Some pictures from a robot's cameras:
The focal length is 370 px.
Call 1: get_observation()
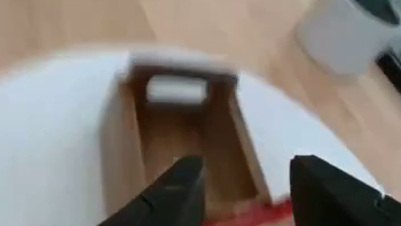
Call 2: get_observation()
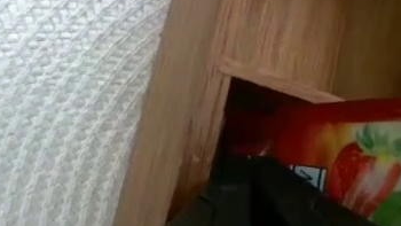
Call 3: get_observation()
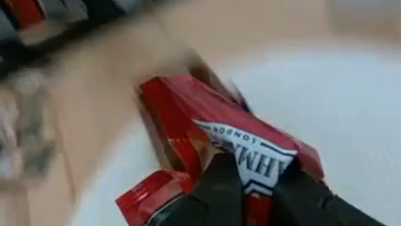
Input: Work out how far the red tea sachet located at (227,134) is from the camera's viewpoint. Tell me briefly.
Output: Close to 10.0 cm.
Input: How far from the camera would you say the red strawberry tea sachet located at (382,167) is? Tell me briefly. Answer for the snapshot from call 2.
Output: Approximately 8.3 cm.
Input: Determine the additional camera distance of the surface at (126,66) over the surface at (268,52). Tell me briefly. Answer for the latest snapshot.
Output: By about 7.8 cm.
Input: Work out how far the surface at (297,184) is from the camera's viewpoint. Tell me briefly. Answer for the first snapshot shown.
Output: Looks like 9.6 cm.
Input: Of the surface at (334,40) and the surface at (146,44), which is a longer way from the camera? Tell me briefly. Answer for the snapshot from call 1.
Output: The surface at (334,40) is further.
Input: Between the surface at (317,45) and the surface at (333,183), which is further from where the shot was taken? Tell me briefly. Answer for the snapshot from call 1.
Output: It's the surface at (317,45).
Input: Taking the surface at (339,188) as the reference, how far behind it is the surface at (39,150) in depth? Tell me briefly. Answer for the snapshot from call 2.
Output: The surface at (39,150) is 2.4 cm farther back.
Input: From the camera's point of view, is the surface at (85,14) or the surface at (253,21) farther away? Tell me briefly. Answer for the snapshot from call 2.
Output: I think the surface at (253,21).
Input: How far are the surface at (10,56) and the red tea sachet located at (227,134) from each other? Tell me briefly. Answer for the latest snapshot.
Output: About 57.4 cm apart.
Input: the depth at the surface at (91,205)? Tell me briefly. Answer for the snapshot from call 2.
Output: I'd estimate 12.0 cm.
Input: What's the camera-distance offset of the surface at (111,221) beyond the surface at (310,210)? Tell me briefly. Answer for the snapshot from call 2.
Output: Something like 5.4 cm.
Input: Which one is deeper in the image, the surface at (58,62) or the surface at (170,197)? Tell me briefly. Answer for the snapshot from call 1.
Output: That's the surface at (58,62).
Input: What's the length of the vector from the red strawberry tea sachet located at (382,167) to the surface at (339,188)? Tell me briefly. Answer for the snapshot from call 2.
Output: That's roughly 1.2 cm.
